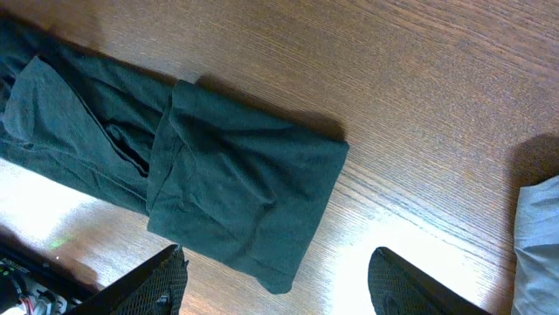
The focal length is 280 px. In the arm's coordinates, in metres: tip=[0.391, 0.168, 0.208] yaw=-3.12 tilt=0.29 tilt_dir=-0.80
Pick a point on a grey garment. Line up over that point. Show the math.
Grey garment: pixel (536, 224)
Going straight down, the gripper lands at: (317, 150)
Offset right in the image ~ 0.196 m
Offset up in the image ~ -0.055 m
Image right, in the arm's axes = (cos(yaw), sin(yaw)) = (cos(-3.12), sin(-3.12)) = (-1.000, -0.022)
Image up, in the arm's axes = (-sin(yaw), cos(yaw)) = (0.022, -1.000)
Move = offset right * image right + offset up * image up = 0.196 * (-1.000, -0.022) + (-0.055) * (0.022, -1.000) = (-0.197, 0.051) m
Goal = tip + move = (0.391, 0.168) + (-0.197, 0.051) = (0.194, 0.219) m
Length of the move = sqrt((-0.197)**2 + 0.051**2) = 0.203 m
Lined up already (within 0.02 m)? 0.203 >= 0.02, so no
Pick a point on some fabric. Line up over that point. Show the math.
Fabric: pixel (185, 157)
Going straight down, the gripper lands at: (317, 150)
Offset right in the image ~ -0.144 m
Offset up in the image ~ -0.014 m
Image right, in the arm's axes = (cos(yaw), sin(yaw)) = (cos(-3.12), sin(-3.12)) = (-1.000, -0.022)
Image up, in the arm's axes = (-sin(yaw), cos(yaw)) = (0.022, -1.000)
Move = offset right * image right + offset up * image up = -0.144 * (-1.000, -0.022) + (-0.014) * (0.022, -1.000) = (0.144, 0.017) m
Goal = tip + move = (0.391, 0.168) + (0.144, 0.017) = (0.535, 0.185) m
Length of the move = sqrt(0.144**2 + 0.017**2) = 0.145 m
Lined up already (within 0.02 m)? 0.145 >= 0.02, so no
